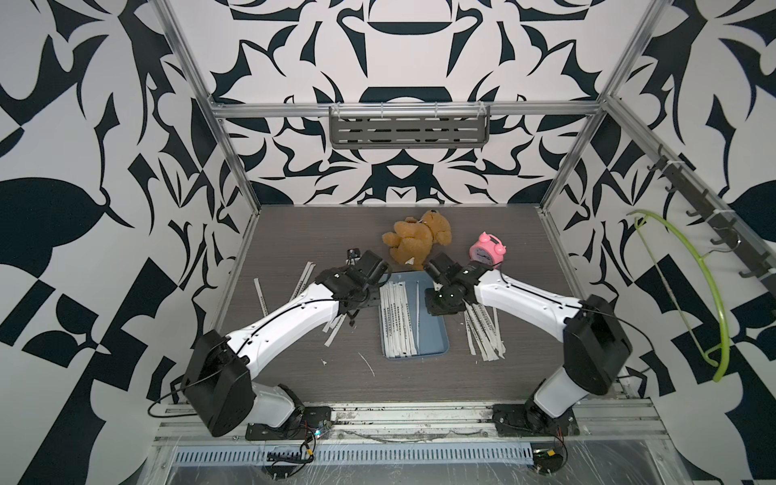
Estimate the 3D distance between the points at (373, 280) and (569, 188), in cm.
89.4
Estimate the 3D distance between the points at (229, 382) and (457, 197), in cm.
104.3
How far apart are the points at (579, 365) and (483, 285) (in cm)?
19.5
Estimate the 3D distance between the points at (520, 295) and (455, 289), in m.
0.131
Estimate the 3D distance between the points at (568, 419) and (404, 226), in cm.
66.6
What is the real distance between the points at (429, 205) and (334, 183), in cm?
39.9
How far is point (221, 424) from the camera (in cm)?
42.7
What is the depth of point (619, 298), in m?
0.900
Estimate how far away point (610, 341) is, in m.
0.485
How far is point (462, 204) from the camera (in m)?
1.275
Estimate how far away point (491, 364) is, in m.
0.851
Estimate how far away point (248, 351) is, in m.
0.438
